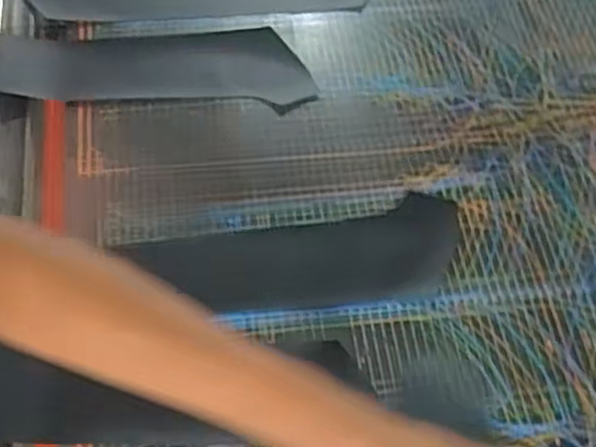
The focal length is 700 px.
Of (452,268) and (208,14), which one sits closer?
(452,268)

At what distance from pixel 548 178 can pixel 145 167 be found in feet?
1.484

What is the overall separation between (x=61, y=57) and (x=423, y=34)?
0.448m

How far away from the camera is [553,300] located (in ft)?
2.432

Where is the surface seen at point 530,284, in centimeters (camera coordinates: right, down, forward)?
(23.9, 6.2, 74.5)

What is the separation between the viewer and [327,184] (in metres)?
0.762

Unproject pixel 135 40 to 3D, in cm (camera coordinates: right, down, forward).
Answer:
(-19.5, -22.0, 81.6)

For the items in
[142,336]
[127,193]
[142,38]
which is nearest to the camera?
[142,336]

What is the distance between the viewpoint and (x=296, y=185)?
2.461 ft

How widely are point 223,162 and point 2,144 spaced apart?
0.799 feet

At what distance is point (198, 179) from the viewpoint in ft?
2.444

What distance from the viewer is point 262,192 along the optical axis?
29.20 inches

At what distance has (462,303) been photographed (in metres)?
0.721

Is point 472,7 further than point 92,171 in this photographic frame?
Yes

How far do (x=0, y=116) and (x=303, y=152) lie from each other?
1.095ft

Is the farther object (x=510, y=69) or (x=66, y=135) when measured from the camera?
(x=510, y=69)

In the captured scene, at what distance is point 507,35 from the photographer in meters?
0.928

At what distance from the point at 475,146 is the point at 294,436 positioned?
0.541 metres

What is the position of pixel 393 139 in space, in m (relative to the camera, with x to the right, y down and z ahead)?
(0.109, -0.097, 0.807)

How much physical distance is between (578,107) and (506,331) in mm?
323

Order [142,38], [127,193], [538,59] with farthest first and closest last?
[538,59] > [142,38] > [127,193]

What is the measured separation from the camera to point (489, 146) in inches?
32.26

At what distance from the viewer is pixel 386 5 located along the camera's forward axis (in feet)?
2.976
